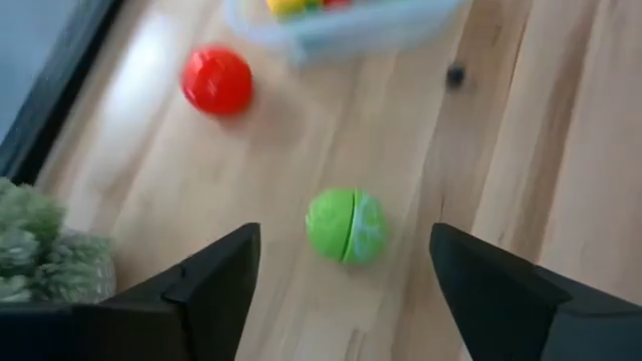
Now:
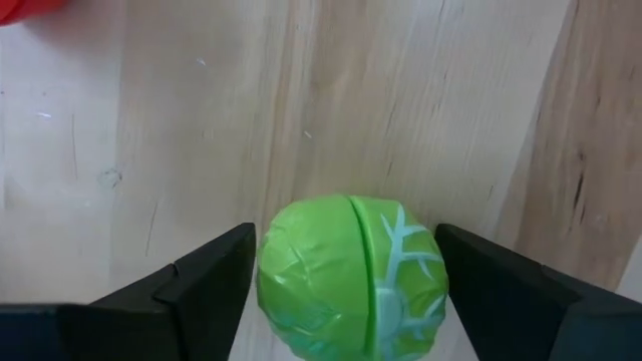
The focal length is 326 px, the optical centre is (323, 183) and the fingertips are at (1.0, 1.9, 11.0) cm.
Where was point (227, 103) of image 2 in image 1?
[291, 158]
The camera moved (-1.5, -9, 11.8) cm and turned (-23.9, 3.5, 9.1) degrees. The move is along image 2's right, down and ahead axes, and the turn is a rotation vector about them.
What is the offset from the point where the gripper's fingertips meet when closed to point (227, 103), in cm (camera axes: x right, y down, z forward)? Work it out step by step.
In image 1: (291, 158)
Lens distortion: small
Corrected for the turn = (291, 158) rotated by (23.9, -3.5, -9.1) degrees = (249, 16)
Shift in y = 16 - 103 = -87 px
Pixels from centre = 16 - 183 = -167 px
Depth = (focal length * move down - pixels from centre * move ahead) / shift = (326 * (-9) - (-167) * 11.8) / (-87) = (-2934 - (-1970.6)) / (-87) = -963.4 / (-87) = 11.1 cm
Right of the camera = (x - centre x) * depth / focal length = (227 - 323) * 11.1 / 326 = -3.3 cm
Down from the camera = (y - centre y) * depth / focal length = (103 - 183) * 11.1 / 326 = -2.7 cm
From the fingertips = (right, down, depth) - fingertips = (-3.3, -2.7, 11.1) - (1.0, 1.9, 11.0) = (-4.3, -4.6, 0.1) cm
Between the fingers? no
